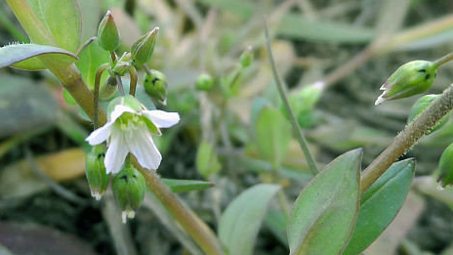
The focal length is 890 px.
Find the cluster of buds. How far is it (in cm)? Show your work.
Pixel: (126, 121)
Opposite edges: (110, 14), (124, 221)
Span in pixels = √((124 - 110)² + (221 - 14)²) = 207 px
Actual span ≈ 1.5 cm
Depth = focal length · actual span / span in pixels = 890 · 1.5 / 207 = 6.4 cm
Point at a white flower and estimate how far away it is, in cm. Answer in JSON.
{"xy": [132, 134], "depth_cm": 6.6}
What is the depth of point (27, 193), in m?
0.096
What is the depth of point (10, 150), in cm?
10.1
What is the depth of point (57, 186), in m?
0.096
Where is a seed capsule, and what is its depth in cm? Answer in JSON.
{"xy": [408, 80], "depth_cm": 6.6}
